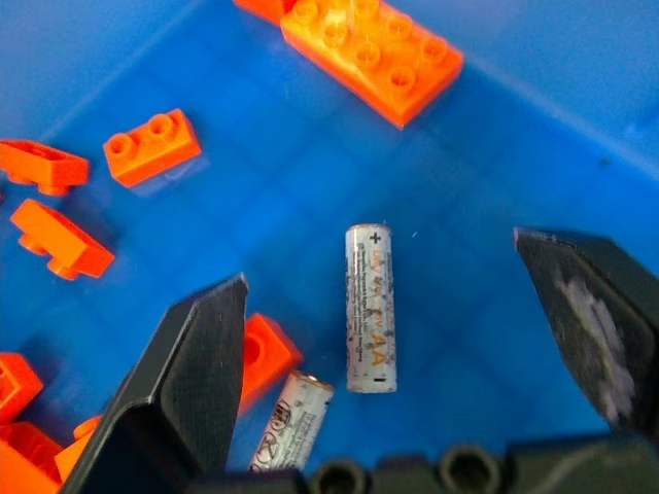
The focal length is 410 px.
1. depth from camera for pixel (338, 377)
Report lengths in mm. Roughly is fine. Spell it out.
one hundred twenty-four millimetres
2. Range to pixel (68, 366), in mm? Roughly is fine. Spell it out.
one hundred forty millimetres
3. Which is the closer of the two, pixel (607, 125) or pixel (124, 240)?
pixel (607, 125)
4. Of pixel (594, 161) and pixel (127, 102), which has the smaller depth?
pixel (594, 161)
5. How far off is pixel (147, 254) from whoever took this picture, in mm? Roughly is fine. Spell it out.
one hundred forty-seven millimetres
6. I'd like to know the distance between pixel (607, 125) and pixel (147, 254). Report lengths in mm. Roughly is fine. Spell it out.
one hundred sixty-one millimetres
